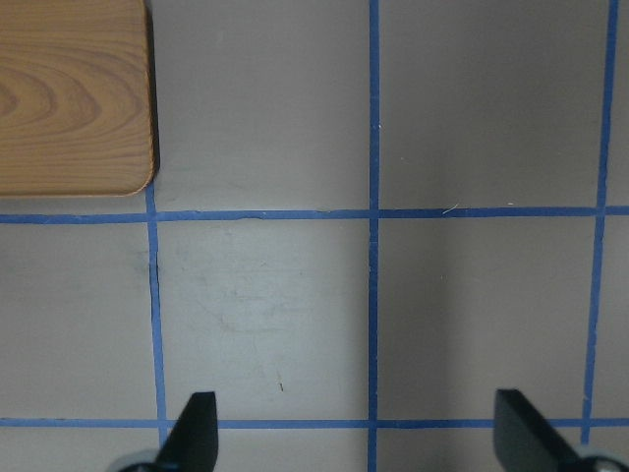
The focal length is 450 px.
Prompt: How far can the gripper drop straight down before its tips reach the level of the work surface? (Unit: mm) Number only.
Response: 336

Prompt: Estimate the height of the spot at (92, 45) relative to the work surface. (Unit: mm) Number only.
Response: 0

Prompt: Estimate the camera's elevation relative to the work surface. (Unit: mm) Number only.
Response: 489

